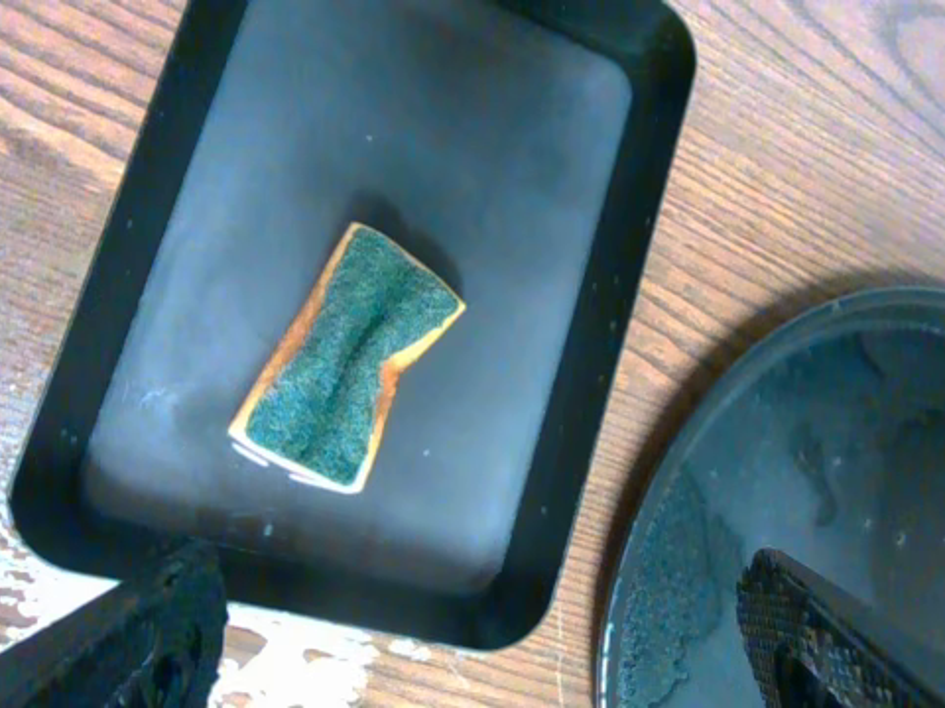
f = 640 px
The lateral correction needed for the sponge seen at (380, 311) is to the left.
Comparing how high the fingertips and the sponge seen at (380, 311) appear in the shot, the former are lower.
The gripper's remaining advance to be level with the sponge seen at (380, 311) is 15.0 centimeters.
